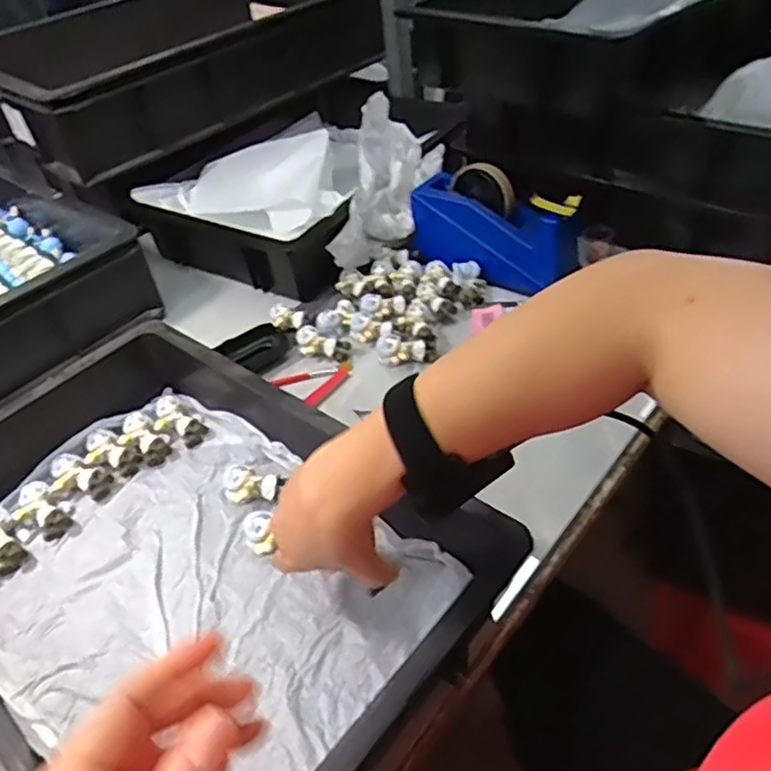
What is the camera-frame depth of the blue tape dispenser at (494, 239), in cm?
76.1
